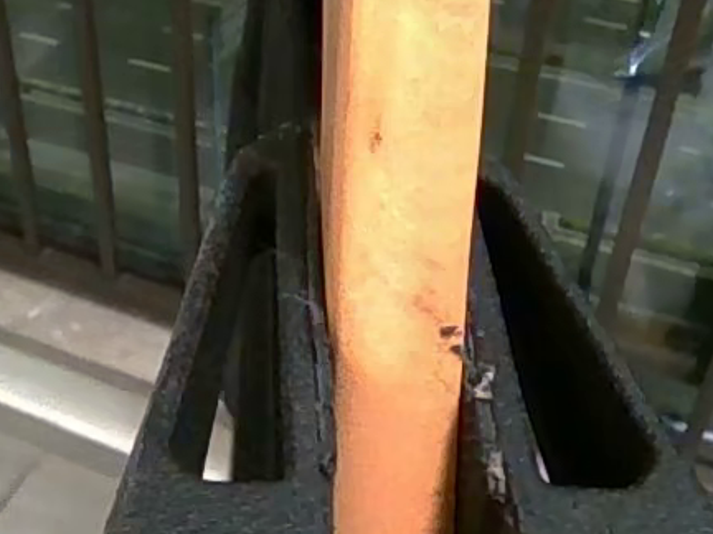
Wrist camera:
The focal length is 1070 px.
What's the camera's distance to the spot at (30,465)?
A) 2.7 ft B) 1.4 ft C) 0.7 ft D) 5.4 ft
D) 5.4 ft
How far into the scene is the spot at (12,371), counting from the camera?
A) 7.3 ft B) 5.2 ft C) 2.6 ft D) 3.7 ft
B) 5.2 ft
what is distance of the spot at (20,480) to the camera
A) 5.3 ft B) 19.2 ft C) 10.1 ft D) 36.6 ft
A) 5.3 ft
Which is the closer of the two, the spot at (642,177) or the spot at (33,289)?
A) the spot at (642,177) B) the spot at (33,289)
A) the spot at (642,177)
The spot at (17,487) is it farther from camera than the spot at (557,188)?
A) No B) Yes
B) Yes
